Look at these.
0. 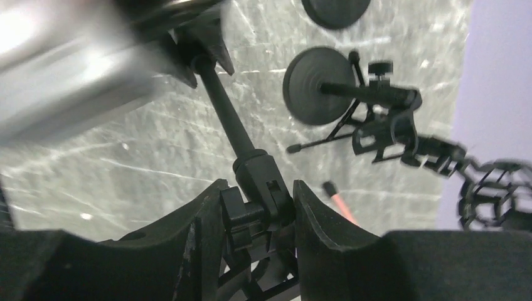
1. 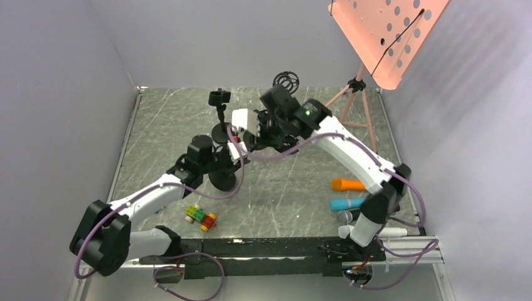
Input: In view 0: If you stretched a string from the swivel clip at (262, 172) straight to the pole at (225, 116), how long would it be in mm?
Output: around 48 mm
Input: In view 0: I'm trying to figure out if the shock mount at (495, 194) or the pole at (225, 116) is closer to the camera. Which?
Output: the pole
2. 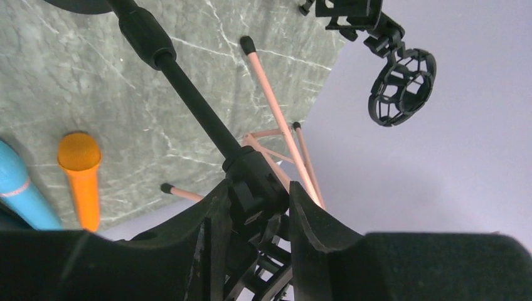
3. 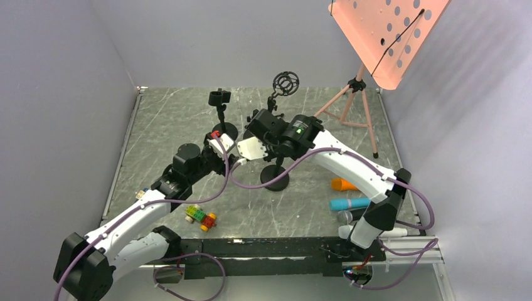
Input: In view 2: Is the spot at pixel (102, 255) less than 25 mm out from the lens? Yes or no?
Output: no
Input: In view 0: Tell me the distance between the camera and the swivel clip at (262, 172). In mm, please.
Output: around 142 mm
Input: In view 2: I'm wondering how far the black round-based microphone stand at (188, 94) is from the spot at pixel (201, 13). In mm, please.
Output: around 234 mm
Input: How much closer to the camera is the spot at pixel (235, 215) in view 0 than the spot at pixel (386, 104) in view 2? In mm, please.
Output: 207 mm
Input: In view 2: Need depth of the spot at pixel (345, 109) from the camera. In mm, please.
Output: around 652 mm
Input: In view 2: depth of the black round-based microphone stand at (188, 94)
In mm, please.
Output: around 165 mm
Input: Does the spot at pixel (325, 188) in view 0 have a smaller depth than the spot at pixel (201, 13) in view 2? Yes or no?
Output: no
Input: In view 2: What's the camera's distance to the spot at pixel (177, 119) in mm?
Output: around 454 mm
